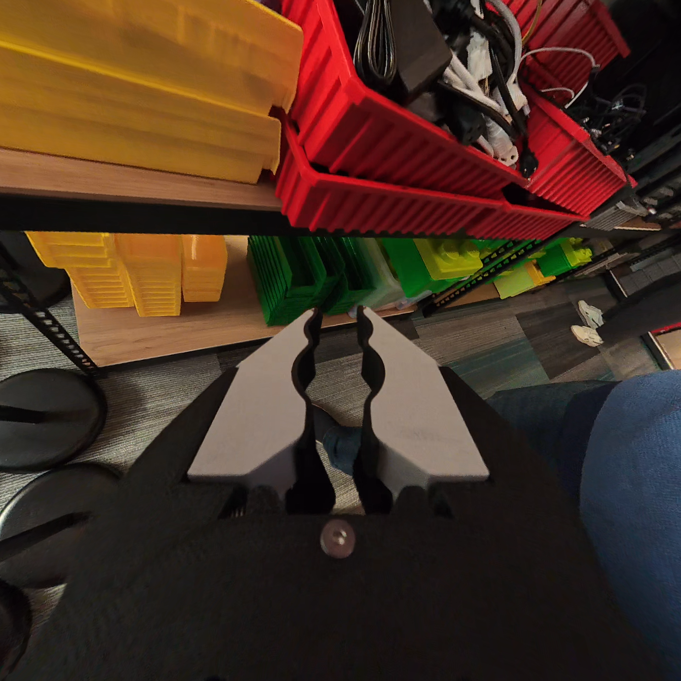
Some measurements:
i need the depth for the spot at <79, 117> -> 27.4 centimeters
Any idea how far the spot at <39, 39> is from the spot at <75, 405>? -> 76.3 centimeters
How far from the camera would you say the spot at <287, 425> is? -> 7.4 centimeters
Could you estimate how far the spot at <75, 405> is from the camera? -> 71.2 centimeters
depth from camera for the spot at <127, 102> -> 27.3 centimeters
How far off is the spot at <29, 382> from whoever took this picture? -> 69.0 centimeters
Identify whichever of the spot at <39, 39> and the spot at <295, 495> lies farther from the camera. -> the spot at <295, 495>
